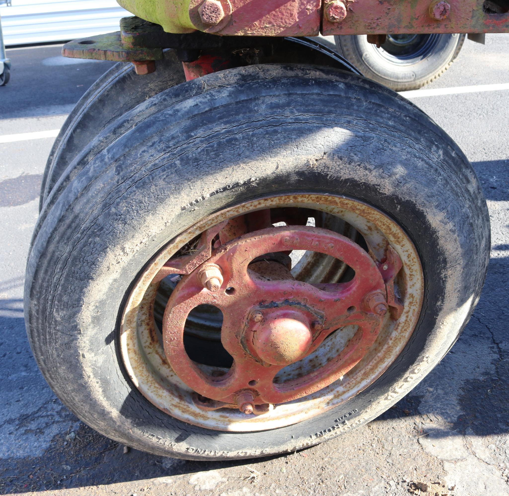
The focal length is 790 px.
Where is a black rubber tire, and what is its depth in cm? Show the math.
Pixel: (253, 164)
Opposite edges: (25, 313), (459, 153)
Apparent size = √((459 − 25)² + (313 − 153)²) = 463 px
Physical size ≈ 65.4 cm
Depth = focal length × physical size / apparent size = 790 × 65.4 / 463 = 111.6 cm
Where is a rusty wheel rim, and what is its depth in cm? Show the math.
Pixel: (240, 383)
Opposite edges: (128, 373), (421, 269)
Apparent size = √((421 − 128)² + (373 − 269)²) = 311 px
Physical size ≈ 48.4 cm
Depth = focal length × physical size / apparent size = 790 × 48.4 / 311 = 122.9 cm
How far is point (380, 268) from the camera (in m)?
1.225
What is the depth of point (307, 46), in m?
1.357
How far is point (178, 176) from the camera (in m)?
1.067
